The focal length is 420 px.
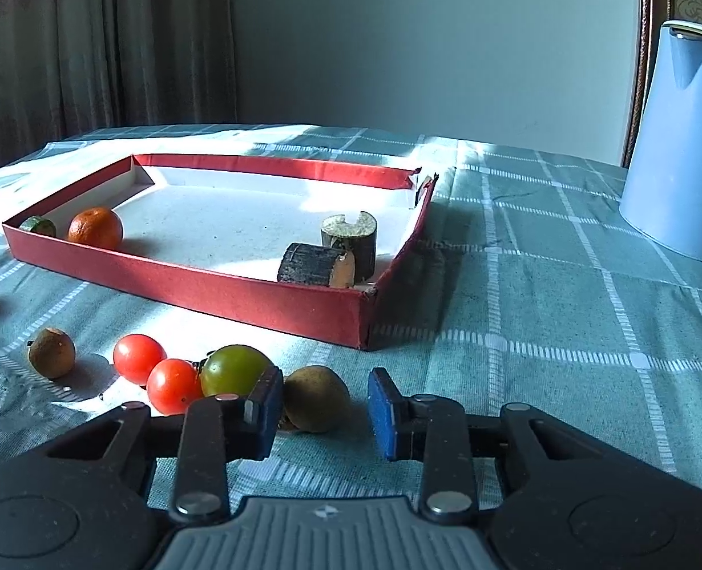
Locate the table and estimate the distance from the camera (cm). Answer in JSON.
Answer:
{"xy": [558, 330], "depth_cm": 23.1}

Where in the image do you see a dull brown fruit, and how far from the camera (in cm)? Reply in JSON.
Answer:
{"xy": [317, 398], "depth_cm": 16.1}

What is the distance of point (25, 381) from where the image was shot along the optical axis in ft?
0.571

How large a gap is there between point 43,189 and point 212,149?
238 millimetres

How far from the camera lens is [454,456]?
7.1cm

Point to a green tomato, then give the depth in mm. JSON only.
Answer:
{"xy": [238, 371], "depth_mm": 161}

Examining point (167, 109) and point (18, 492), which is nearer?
point (18, 492)

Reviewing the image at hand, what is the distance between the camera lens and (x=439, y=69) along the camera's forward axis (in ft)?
3.331

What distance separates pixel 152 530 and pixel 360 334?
16.7 cm

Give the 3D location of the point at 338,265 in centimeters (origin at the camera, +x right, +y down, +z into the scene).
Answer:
(-0.7, -1.1, 22.8)

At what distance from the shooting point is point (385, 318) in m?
0.241

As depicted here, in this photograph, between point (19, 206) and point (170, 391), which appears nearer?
point (170, 391)

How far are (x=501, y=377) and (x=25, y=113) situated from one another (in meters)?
1.181

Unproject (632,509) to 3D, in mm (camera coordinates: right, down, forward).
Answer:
(44, 35, 49)

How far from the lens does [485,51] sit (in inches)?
36.71

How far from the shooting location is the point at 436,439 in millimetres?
77

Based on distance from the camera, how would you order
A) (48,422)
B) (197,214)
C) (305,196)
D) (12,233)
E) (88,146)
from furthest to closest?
1. (88,146)
2. (305,196)
3. (197,214)
4. (12,233)
5. (48,422)

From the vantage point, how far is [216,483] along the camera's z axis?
2.41 inches

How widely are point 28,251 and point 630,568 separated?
0.375 m

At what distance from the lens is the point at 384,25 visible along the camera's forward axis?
1.018m
